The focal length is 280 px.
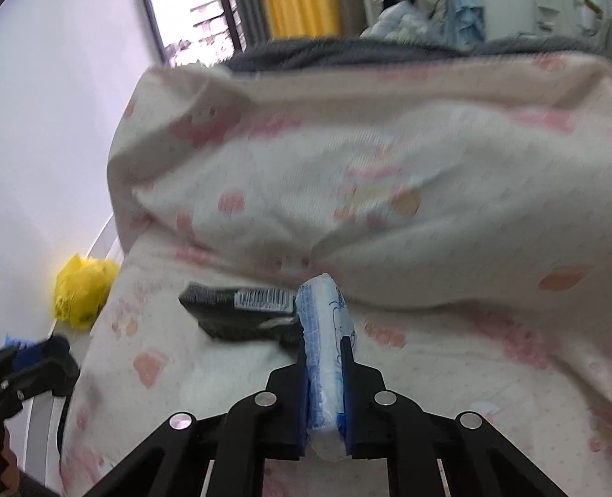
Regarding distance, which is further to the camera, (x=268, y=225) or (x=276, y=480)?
(x=268, y=225)

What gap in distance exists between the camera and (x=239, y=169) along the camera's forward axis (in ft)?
0.670

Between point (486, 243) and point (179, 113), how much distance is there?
277 millimetres

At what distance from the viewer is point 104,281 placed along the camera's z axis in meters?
0.846

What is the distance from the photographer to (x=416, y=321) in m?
0.172

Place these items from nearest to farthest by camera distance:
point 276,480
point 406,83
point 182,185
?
point 276,480 → point 406,83 → point 182,185

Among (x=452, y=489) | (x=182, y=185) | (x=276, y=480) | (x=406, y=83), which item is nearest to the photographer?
(x=452, y=489)

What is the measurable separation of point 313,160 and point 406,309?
11.5cm

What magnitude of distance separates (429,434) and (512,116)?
150 millimetres

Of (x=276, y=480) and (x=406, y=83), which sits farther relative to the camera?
(x=406, y=83)

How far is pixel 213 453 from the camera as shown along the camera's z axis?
60mm

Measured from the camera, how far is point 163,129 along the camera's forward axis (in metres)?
0.241

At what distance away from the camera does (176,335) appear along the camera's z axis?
0.186 meters

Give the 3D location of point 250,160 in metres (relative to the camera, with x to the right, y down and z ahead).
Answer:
(-0.042, -0.066, 0.200)

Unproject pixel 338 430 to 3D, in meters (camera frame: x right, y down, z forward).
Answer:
(0.009, 0.056, 0.073)

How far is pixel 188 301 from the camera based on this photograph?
0.470 ft

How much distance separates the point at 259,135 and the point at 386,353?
7.27 inches

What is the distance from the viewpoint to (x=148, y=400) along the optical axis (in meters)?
0.148

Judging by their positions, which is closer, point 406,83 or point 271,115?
point 406,83

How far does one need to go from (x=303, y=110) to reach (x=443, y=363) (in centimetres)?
19.8

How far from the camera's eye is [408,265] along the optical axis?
13.8 cm

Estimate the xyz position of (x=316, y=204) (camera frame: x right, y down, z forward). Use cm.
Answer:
(0.6, -2.6, 16.2)

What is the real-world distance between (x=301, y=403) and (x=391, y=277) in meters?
0.096
